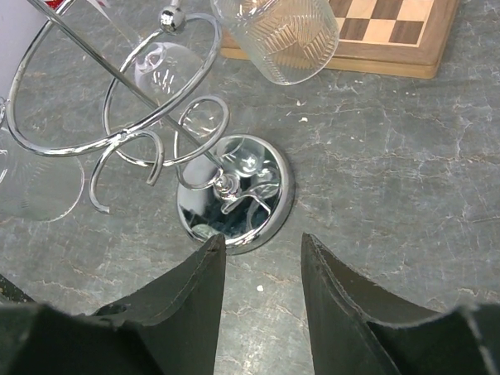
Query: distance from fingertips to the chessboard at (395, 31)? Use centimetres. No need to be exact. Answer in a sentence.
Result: I'd put it at 35 cm.
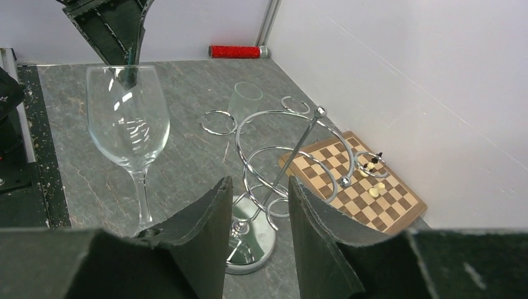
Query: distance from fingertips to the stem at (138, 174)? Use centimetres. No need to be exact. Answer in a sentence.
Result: I'd put it at 19 cm.
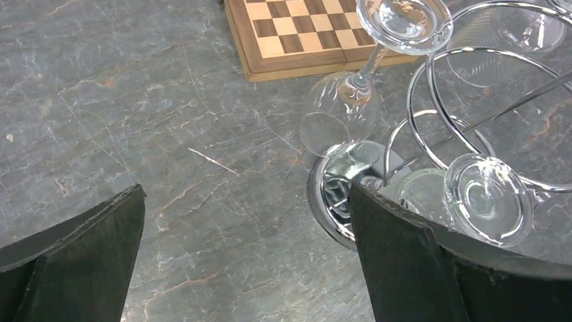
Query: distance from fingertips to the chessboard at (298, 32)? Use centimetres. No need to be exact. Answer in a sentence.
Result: I'd put it at 41 cm.
